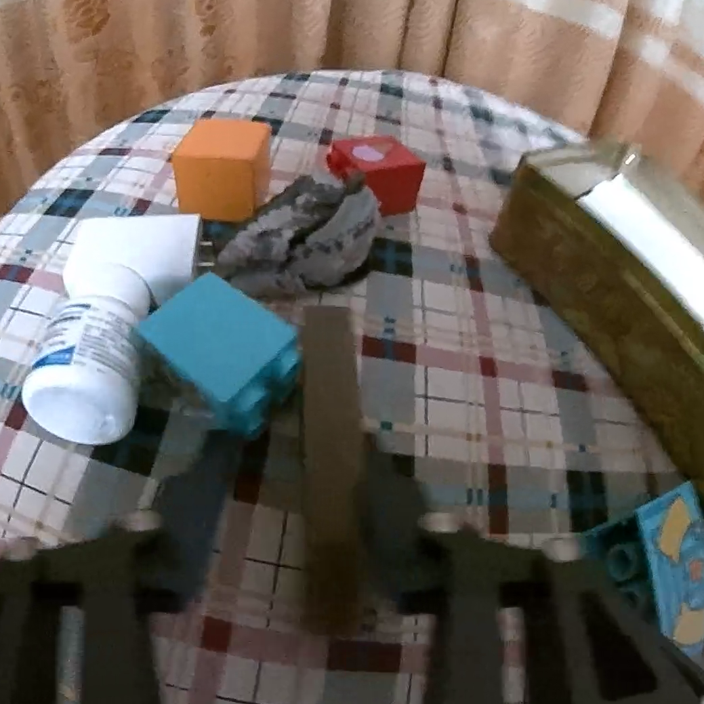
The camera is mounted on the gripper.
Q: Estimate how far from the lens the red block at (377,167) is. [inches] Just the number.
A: 7
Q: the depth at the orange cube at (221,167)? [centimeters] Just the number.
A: 17
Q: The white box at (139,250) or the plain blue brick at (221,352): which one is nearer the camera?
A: plain blue brick
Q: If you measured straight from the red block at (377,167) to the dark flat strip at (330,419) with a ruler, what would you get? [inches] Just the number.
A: 5
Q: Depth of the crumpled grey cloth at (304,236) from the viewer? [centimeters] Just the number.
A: 14
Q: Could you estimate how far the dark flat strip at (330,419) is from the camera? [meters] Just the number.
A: 0.11
